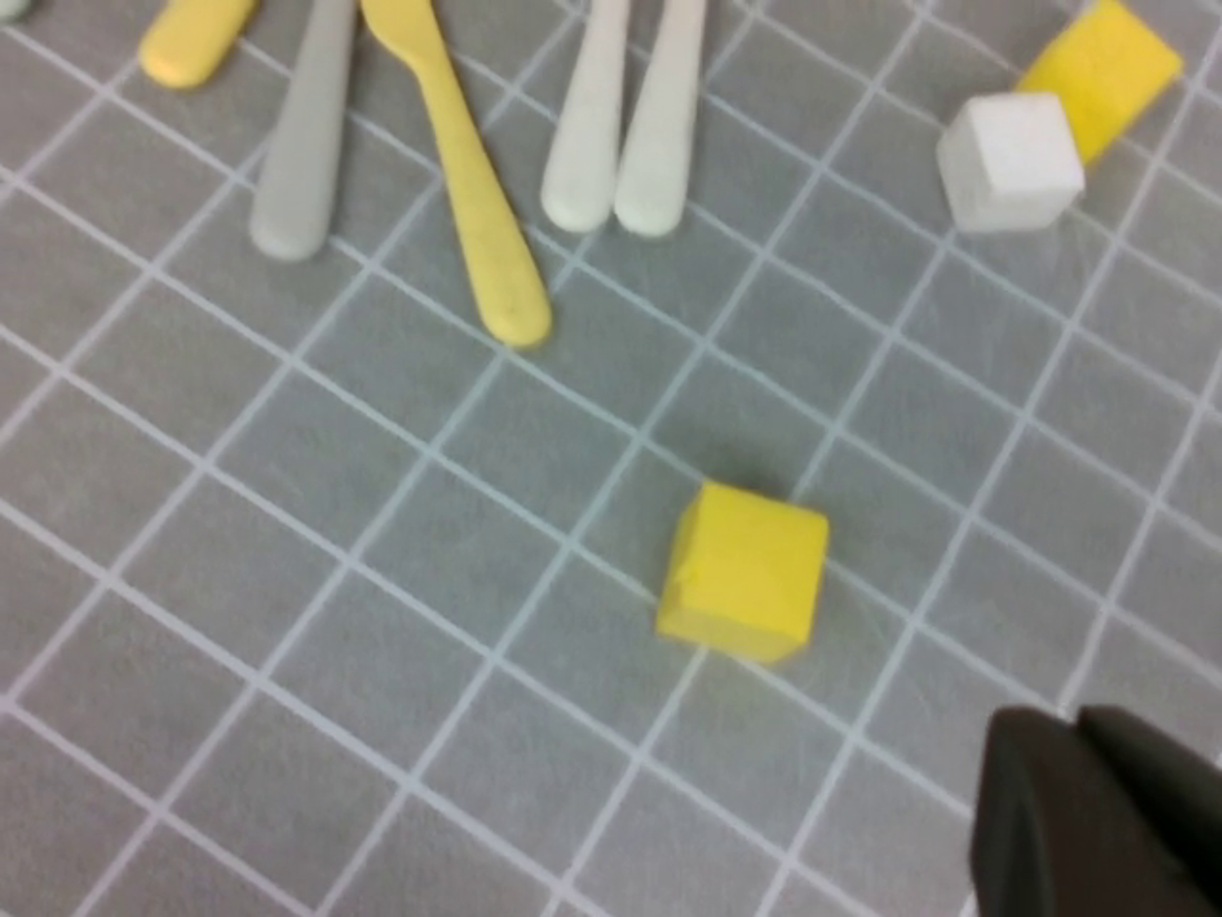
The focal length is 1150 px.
(1) Looking at the picture, what's the actual width of the yellow cube seen at [747, 570]? Tell me briefly.
Solution: Around 4.1 centimeters across.
(2) Give the depth of the yellow cube seen at [747, 570] relative to the camera. Tell me briefly.
Solution: Looks like 30.7 centimeters.
